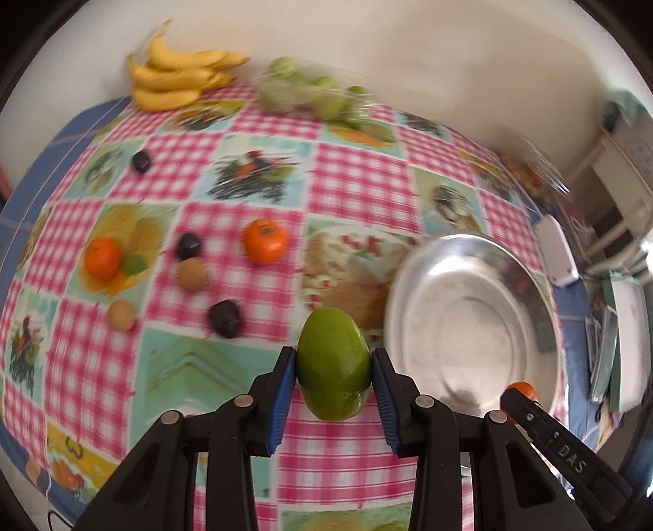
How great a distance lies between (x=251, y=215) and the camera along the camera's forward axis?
0.22 meters

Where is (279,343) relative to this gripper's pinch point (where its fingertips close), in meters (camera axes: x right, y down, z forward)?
(-0.038, 0.007, 0.050)

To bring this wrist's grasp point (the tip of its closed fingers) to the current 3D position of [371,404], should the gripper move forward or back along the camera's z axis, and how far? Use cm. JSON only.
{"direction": "forward", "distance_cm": 4.4}

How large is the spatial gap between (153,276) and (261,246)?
0.343 ft

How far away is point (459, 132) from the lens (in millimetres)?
401

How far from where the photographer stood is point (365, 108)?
0.28 meters

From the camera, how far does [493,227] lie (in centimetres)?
29.2

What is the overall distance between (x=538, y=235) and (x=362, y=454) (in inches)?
16.97

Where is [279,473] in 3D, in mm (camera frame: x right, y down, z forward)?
(-36, 131, 139)

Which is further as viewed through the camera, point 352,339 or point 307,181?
point 307,181

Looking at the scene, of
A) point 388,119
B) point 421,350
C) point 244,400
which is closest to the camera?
point 244,400

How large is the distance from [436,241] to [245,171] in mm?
209

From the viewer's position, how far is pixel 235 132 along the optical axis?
26.5 centimetres

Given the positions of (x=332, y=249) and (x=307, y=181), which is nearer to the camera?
(x=332, y=249)

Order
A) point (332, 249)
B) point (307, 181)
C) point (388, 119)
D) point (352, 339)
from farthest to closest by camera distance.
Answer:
1. point (388, 119)
2. point (307, 181)
3. point (332, 249)
4. point (352, 339)

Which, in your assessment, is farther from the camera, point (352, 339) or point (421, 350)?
point (421, 350)

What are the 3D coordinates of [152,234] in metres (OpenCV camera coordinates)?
(-0.171, -0.051, 0.192)

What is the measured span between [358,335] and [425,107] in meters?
0.49

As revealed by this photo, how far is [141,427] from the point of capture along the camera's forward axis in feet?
0.42

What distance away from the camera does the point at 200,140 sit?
251 mm

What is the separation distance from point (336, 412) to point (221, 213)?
7.81 inches

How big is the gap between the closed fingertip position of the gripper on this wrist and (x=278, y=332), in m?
0.07

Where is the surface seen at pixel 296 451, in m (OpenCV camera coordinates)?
(-0.024, 0.115, 0.149)

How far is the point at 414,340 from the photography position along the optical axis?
0.20 m

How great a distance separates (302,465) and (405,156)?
0.37 m

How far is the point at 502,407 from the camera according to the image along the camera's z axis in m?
0.15

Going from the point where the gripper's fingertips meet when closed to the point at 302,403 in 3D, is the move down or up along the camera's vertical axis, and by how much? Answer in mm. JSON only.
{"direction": "down", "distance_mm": 48}
